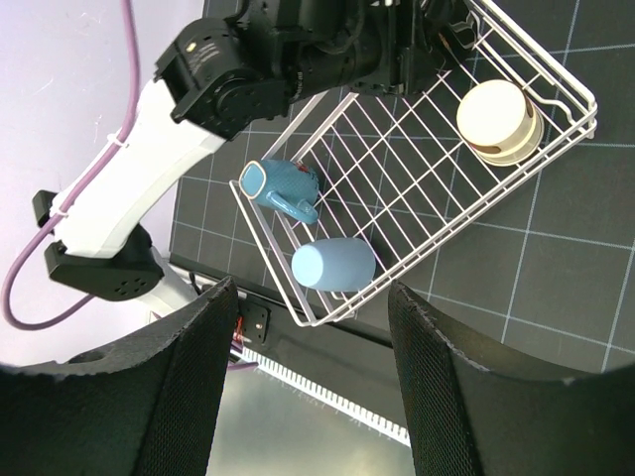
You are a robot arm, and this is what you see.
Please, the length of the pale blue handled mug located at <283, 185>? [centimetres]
11.8 centimetres
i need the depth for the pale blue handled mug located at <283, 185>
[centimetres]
55.5 centimetres
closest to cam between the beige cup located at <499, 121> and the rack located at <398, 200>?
the beige cup
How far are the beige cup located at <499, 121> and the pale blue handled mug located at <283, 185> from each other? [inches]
11.5 inches
